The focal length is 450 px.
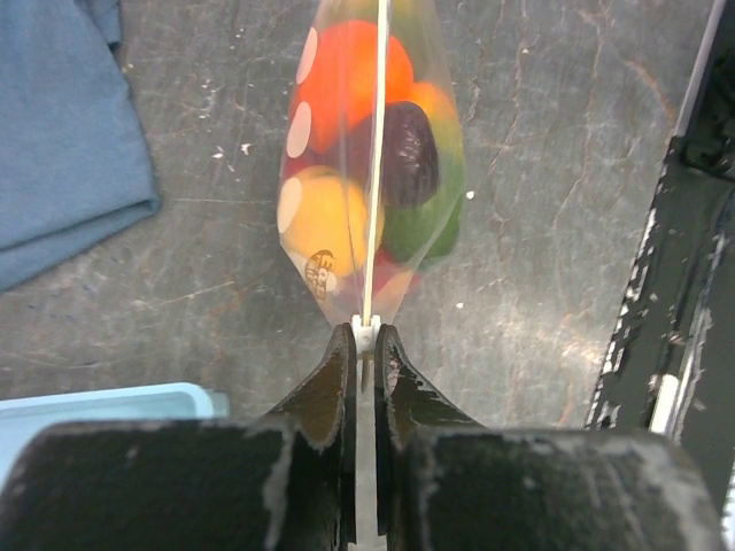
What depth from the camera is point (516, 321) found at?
36.6 centimetres

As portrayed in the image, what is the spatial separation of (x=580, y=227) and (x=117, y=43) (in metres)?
0.452

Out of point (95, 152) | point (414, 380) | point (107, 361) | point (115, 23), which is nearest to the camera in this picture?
point (414, 380)

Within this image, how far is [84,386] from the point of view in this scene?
1.158 feet

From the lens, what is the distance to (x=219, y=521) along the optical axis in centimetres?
2.9

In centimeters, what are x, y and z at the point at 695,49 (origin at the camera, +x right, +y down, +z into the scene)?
(30.5, -21.4, 42.2)

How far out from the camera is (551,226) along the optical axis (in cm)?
38.4

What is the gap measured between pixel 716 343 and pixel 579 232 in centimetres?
13.9

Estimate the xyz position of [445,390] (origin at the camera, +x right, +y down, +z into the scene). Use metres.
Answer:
(0.056, 0.092, 0.354)

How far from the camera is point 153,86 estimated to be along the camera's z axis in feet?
1.346

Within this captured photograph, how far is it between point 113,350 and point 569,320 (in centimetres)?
37.2

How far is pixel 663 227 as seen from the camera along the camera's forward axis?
1.257ft

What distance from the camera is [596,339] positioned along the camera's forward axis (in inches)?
14.32

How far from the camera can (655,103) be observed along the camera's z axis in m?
0.409

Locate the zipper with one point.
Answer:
(376, 172)

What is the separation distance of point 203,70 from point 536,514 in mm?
468

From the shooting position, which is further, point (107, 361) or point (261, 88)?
point (261, 88)

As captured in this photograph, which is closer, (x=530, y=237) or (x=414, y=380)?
(x=414, y=380)
